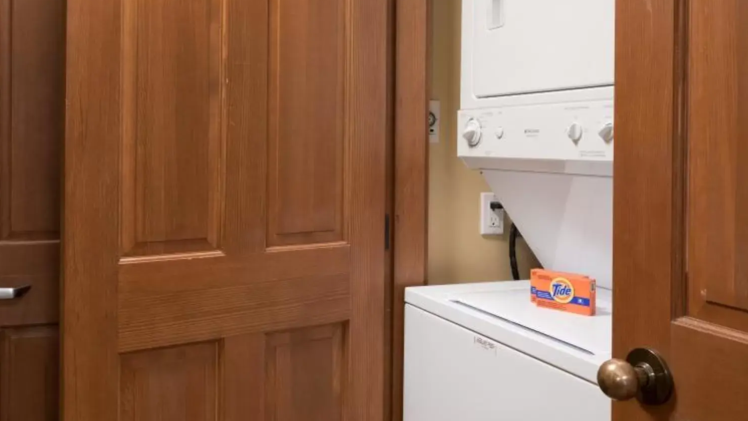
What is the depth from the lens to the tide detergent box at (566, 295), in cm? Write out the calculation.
Edges: (530, 287), (595, 297)
True size across the line of sight ~ 14.1 cm
Apparent size = sqrt((595 - 530)**2 + (297 - 287)**2) = 66 px
Focal length ~ 760 px
Depth = focal length * true size / apparent size = 760 * 14.1 / 66 = 162.4 cm
